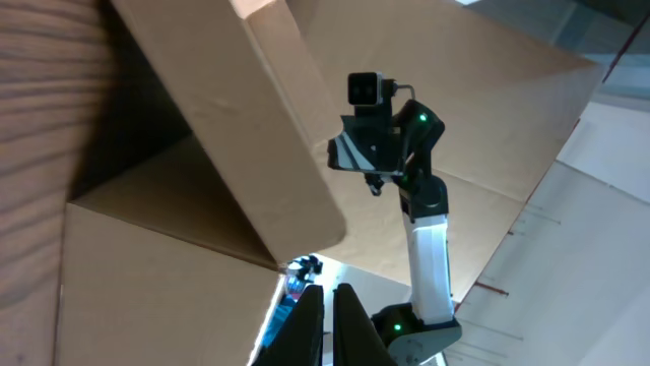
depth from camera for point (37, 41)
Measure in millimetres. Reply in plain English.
Measured from the camera, point (37, 41) is 103 mm away.
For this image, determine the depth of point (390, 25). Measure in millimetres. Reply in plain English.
In camera coordinates, point (390, 25) has a depth of 839 mm.
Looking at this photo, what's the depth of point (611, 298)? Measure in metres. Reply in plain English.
The depth of point (611, 298) is 2.723 m.
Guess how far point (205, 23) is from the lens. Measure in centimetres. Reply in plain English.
Measured from the camera, point (205, 23) is 11.1 cm away.
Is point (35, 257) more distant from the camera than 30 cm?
No
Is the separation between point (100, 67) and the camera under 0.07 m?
No
